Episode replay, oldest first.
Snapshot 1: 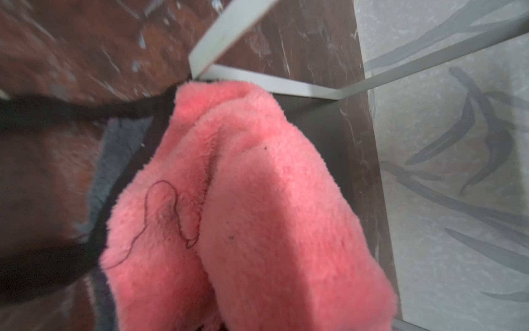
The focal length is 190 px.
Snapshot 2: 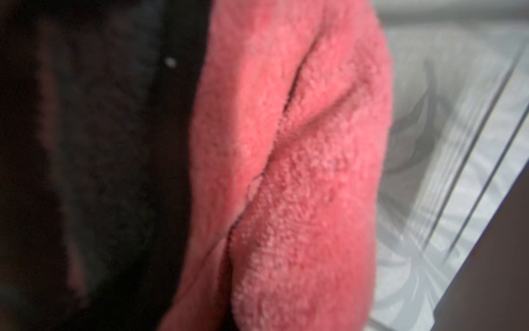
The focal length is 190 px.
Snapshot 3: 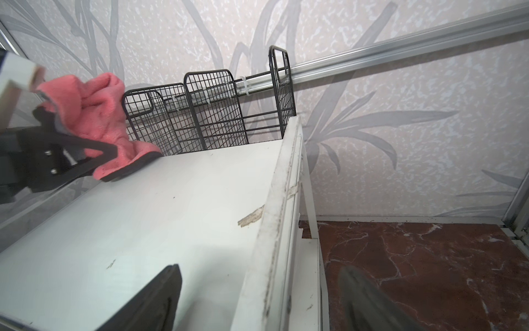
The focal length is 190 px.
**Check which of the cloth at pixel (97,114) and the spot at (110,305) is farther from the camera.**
Probably the cloth at pixel (97,114).

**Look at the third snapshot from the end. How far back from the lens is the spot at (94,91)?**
8.4 cm or so.

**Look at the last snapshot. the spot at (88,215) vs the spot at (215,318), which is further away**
The spot at (88,215), I'd say.

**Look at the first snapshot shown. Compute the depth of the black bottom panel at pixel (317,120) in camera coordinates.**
It's roughly 22.5 cm from the lens.

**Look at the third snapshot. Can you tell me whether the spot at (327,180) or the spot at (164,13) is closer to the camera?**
It's the spot at (164,13).

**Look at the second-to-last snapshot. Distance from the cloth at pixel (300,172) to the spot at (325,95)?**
roughly 3.0 cm

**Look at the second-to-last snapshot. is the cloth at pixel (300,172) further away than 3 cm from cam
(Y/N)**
Y.

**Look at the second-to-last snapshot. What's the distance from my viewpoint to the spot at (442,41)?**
Estimated at 30.9 cm.

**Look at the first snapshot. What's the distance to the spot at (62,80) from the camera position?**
Roughly 7.8 cm.

